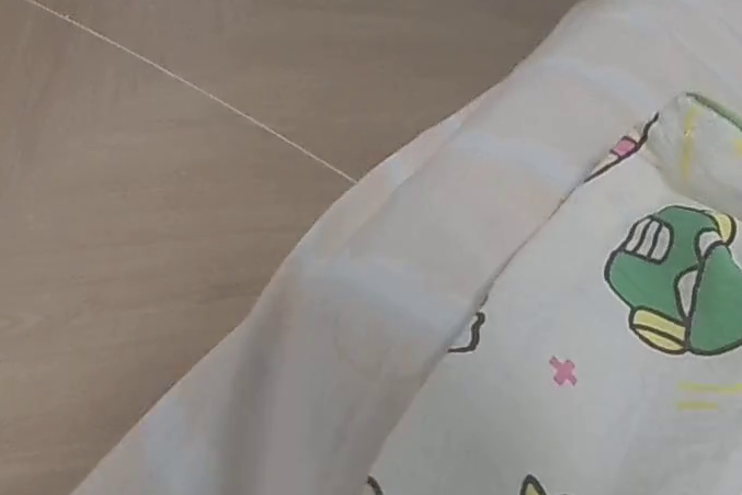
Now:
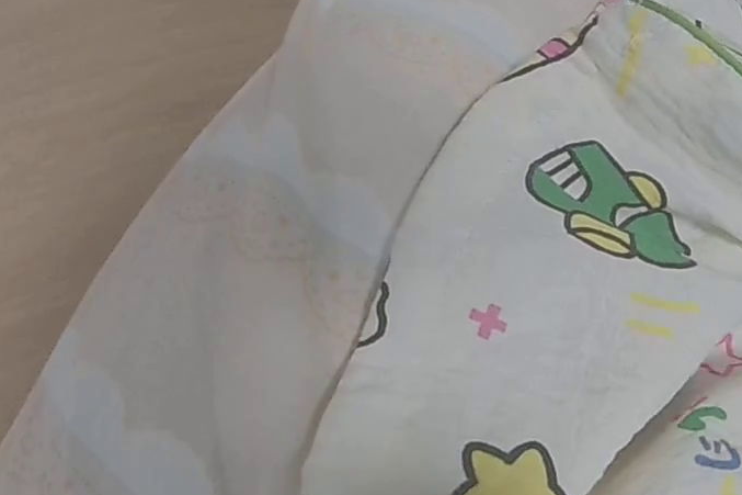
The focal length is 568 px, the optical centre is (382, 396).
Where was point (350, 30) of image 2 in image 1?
[322, 325]
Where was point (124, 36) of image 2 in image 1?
[175, 209]
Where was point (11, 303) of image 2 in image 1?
[17, 456]
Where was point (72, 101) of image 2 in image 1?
[114, 265]
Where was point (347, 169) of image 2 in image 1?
out of view
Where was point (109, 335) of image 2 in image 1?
out of view
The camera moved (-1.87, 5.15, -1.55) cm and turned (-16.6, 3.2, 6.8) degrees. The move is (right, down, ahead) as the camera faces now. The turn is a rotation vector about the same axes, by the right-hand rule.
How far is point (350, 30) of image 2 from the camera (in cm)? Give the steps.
In image 1: (322, 325)
Lens distortion: too large to triangulate
Estimated depth ~ 15.2 cm
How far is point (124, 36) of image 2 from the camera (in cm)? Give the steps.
In image 1: (175, 209)
Lens distortion: too large to triangulate
Estimated depth ~ 54.1 cm
